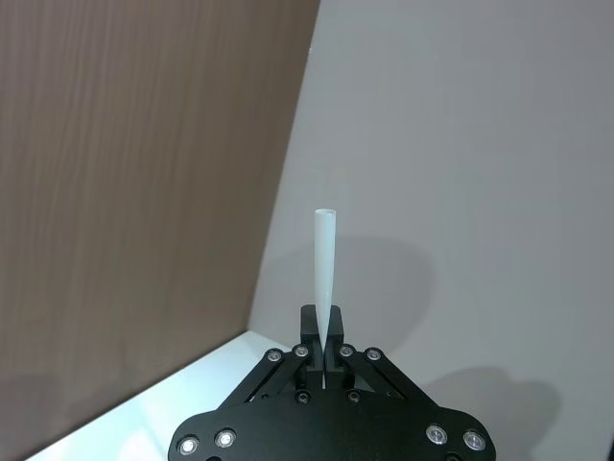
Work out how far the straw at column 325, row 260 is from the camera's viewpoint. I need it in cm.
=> 16.4 cm
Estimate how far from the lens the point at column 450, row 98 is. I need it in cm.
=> 57.1 cm
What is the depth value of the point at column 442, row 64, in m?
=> 0.570 m
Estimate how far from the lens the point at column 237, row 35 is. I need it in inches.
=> 21.9 in
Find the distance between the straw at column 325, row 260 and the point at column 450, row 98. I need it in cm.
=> 50.7 cm
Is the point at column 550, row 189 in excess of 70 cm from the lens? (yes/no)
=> no
